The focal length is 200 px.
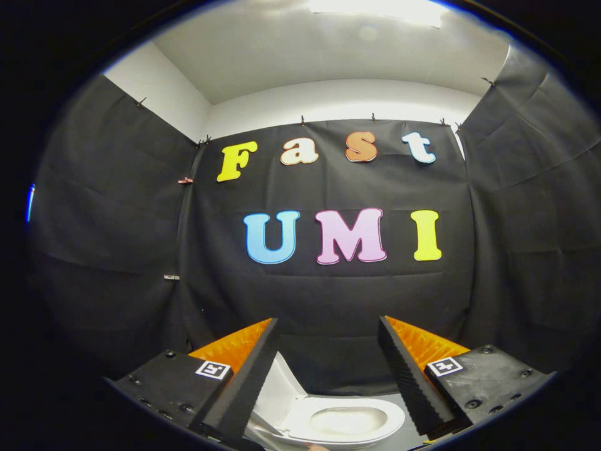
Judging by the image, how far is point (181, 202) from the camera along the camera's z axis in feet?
4.338

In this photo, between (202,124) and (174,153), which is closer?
(174,153)

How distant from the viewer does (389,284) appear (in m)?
0.900

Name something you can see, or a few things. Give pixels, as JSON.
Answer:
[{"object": "white ceiling", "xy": [337, 56]}, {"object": "white toilet", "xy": [344, 421]}, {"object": "white lid", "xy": [282, 388]}]

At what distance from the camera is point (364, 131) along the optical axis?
131.8 centimetres

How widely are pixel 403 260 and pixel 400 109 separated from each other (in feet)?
5.865

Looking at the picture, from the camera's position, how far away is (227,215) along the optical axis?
123.8cm

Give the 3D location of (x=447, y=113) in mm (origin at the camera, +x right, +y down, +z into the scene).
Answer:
(1563, -1497, 1520)

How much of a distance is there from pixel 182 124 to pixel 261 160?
1.794m

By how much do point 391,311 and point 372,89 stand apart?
2.662 metres

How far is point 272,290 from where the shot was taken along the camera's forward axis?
1.011 metres

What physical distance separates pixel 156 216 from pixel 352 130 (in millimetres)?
1515

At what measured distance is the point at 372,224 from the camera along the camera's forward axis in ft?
3.381

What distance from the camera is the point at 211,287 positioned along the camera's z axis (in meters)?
1.099

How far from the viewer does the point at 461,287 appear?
2.612 feet

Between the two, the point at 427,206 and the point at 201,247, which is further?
the point at 201,247

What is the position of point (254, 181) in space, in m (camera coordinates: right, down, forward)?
(-0.308, -0.331, 1.304)

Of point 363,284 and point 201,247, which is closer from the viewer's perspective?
point 363,284
